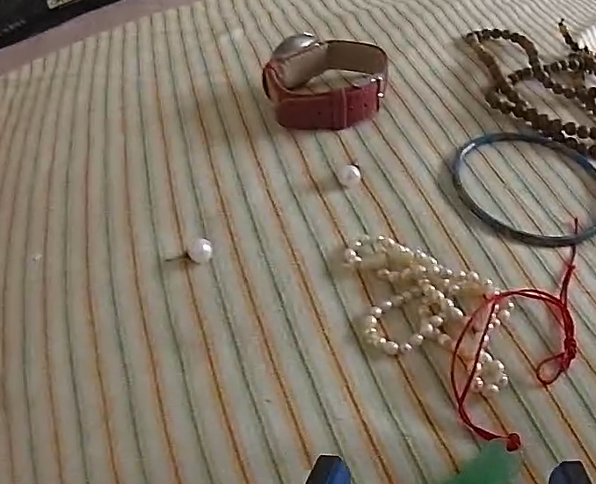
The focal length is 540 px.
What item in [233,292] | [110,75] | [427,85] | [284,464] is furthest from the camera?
[110,75]

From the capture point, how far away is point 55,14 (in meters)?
0.39

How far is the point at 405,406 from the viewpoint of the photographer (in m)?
0.15

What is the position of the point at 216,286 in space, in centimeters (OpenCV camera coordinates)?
(-2.8, 1.5, 18.7)

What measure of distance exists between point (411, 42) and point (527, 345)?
8.03 inches

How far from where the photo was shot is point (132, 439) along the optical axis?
0.15 meters

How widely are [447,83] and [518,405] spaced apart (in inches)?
7.05

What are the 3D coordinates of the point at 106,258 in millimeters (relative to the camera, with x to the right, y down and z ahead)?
(-74, 4, 200)

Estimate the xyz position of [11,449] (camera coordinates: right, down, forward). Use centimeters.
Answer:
(-9.8, 6.0, 15.1)

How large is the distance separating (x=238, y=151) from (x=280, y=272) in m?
0.07

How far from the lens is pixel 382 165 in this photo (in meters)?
0.23

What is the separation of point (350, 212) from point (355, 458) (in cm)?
9.6

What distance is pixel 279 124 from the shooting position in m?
0.24

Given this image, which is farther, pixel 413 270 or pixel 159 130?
pixel 159 130

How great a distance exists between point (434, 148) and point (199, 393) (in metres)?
0.14

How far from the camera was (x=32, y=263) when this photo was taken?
0.20 m

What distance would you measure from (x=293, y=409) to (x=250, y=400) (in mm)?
13

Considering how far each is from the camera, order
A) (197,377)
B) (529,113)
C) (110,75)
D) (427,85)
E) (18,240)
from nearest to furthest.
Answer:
(197,377) < (18,240) < (529,113) < (427,85) < (110,75)

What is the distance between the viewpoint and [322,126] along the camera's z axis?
0.795ft

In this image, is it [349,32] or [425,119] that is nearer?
[425,119]

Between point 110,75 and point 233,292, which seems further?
point 110,75

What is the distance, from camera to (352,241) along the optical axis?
0.19 m

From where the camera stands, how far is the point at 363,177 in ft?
0.72
